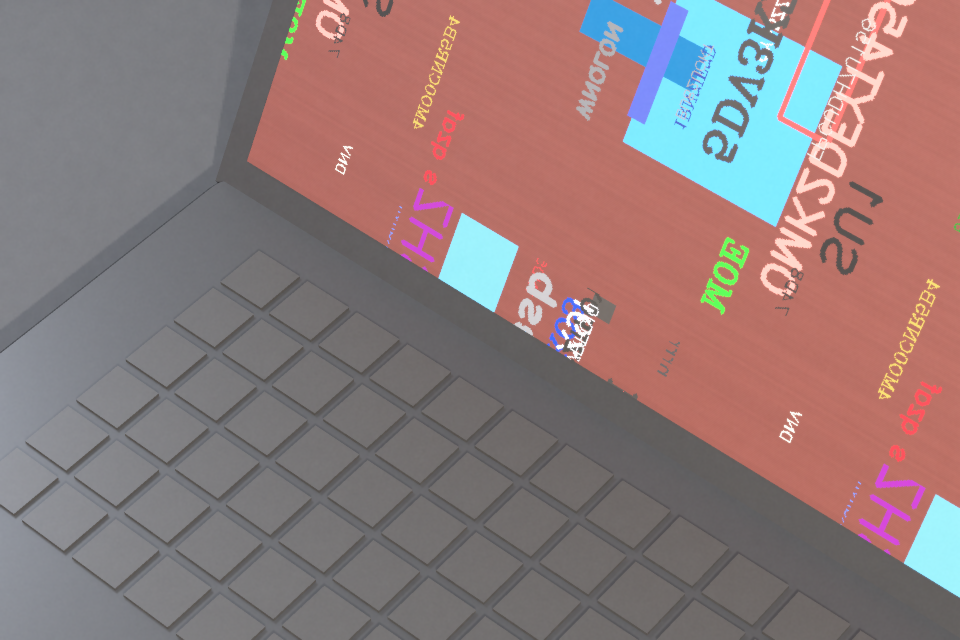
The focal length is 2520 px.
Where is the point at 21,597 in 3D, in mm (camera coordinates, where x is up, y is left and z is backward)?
(-71, 118, -647)

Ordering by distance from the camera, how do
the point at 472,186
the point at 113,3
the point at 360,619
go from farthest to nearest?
the point at 113,3
the point at 472,186
the point at 360,619

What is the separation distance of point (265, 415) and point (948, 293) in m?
0.19

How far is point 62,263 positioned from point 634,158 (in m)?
0.18

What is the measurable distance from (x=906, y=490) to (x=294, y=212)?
0.20 meters

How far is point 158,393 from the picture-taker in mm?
692

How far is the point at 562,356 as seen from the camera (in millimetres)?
690

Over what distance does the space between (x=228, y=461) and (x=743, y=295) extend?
0.474 feet

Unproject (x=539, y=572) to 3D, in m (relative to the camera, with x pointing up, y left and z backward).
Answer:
(-0.065, -0.015, -0.651)

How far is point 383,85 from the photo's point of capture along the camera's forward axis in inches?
27.95

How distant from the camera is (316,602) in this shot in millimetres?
644

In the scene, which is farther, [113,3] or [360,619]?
[113,3]

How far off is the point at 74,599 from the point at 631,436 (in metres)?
0.15

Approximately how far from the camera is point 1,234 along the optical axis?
75.1 cm

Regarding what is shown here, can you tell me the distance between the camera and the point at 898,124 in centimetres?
62.4

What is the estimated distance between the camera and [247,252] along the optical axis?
0.73 meters

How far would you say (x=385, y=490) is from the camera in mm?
668

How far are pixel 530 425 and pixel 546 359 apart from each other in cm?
2.1

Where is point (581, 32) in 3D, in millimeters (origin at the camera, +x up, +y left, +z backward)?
(77, -27, -671)

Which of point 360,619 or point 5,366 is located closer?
point 360,619

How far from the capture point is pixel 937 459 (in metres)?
0.63

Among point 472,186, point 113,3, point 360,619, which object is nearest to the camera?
point 360,619
